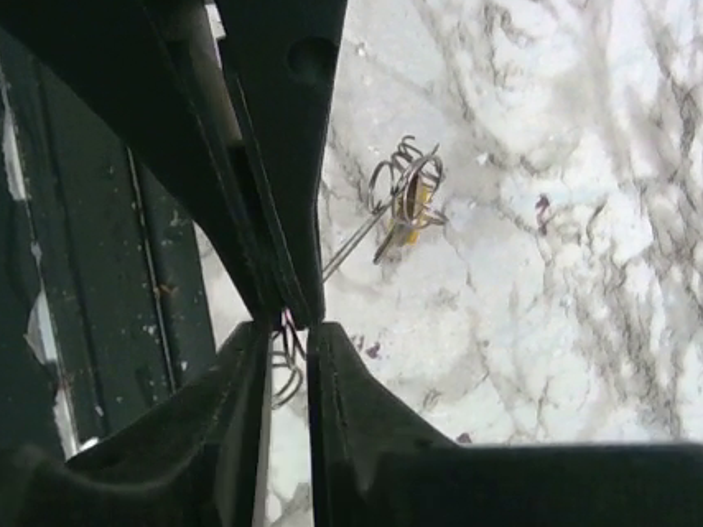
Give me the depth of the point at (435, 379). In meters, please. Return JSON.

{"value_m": 0.398}

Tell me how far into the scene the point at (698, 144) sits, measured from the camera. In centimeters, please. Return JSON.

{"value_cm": 40.1}

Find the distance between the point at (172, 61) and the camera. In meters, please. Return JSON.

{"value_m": 0.091}

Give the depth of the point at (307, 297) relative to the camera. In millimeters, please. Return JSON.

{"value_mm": 147}

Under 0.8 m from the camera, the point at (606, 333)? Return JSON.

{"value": true}

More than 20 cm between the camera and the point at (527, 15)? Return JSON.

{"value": true}

